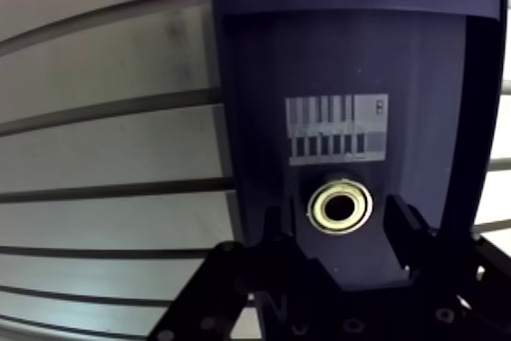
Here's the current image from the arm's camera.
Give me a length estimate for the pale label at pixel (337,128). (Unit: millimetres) 50 millimetres
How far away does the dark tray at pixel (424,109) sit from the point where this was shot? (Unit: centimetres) 16.3 centimetres
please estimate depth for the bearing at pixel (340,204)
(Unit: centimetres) 18.0 centimetres
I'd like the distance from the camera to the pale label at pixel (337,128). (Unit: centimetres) 16.8 centimetres
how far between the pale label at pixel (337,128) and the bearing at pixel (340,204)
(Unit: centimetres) 4.0 centimetres
